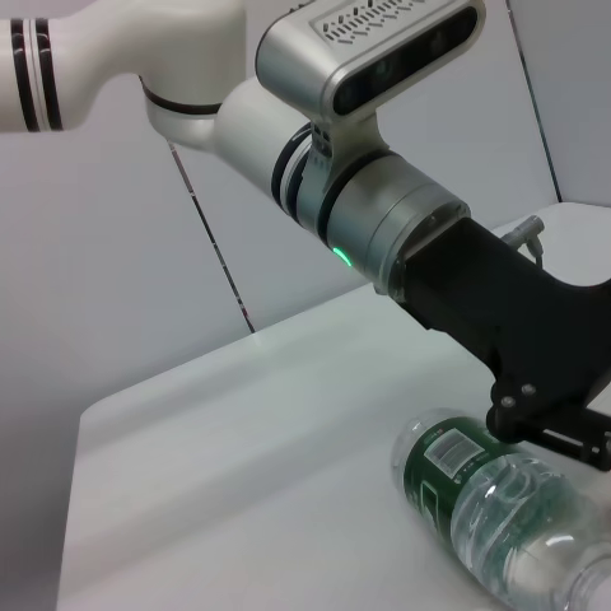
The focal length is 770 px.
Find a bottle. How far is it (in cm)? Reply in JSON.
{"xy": [533, 540], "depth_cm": 31.1}
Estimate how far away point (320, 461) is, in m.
0.54
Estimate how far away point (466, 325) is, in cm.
31.6
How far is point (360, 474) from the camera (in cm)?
50.1
